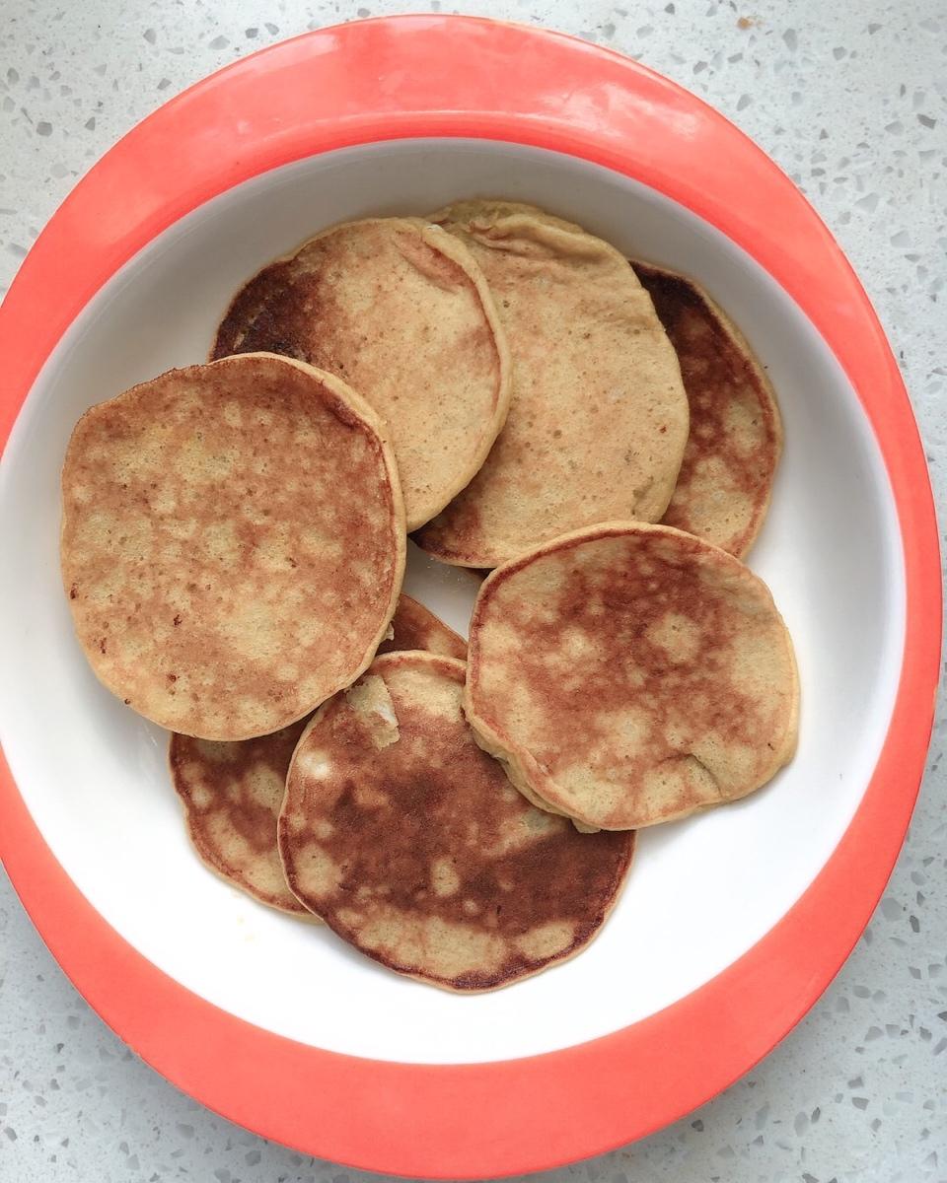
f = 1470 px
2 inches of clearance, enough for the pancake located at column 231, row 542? no
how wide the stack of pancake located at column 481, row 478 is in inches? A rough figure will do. roughly 6 inches
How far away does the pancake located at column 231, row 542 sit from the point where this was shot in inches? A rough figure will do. roughly 13 inches
